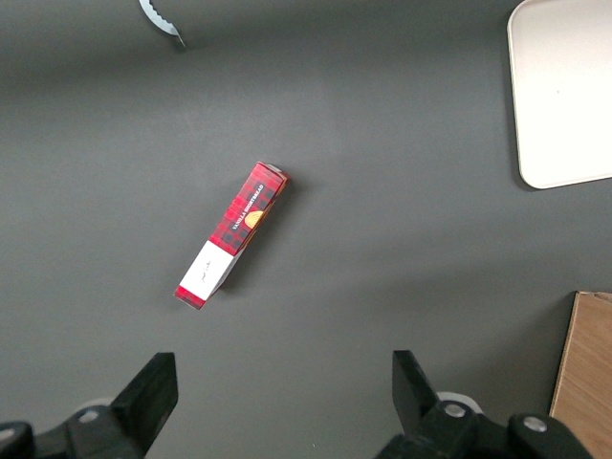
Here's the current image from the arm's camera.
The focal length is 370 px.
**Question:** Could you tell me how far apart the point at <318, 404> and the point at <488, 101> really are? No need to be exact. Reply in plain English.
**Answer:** I get 0.52 metres.

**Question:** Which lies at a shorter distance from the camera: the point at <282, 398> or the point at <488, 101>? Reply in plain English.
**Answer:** The point at <488, 101> is nearer the lens.

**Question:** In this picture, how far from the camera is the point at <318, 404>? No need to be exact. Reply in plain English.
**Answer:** Somewhere near 0.60 metres.

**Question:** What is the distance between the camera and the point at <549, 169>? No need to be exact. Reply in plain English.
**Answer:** Around 0.53 metres.

